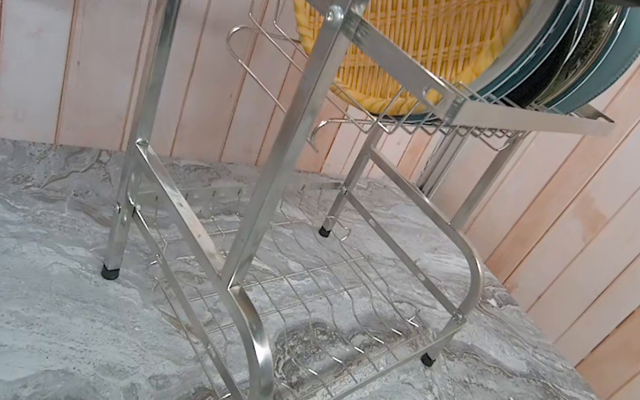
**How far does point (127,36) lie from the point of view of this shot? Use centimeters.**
About 59.2 cm

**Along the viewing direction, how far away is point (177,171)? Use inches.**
About 25.8 in

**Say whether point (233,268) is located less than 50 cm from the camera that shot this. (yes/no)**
Yes

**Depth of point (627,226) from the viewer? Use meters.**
About 0.729 m

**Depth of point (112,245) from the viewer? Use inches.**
About 17.7 in

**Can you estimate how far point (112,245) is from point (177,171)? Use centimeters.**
About 22.0 cm

